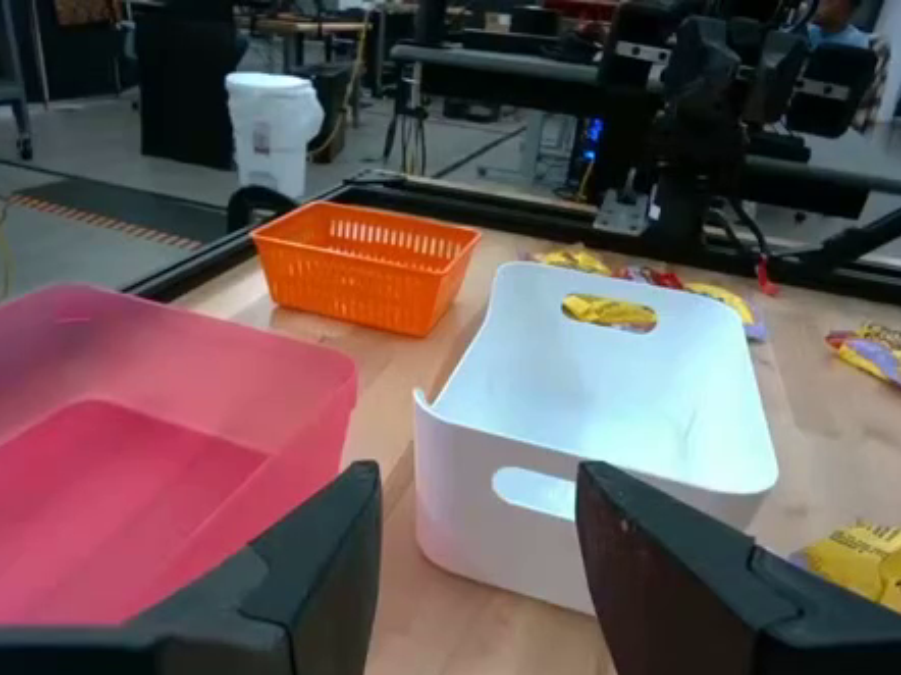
The remaining forward travel before the fingers are even with the pink bin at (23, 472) is 7.4 in.
The side of the gripper that the pink bin is on is the left.
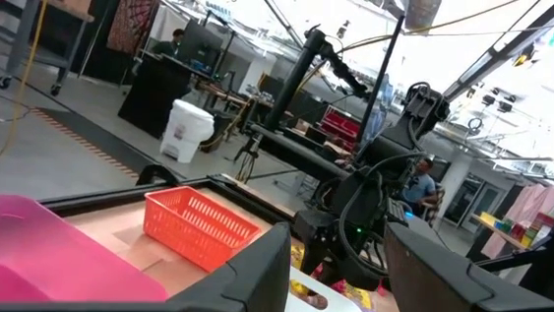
The remaining forward travel before the fingers are even with the pink bin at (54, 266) is 5.8 in.
The side of the gripper that the pink bin is on is the left.
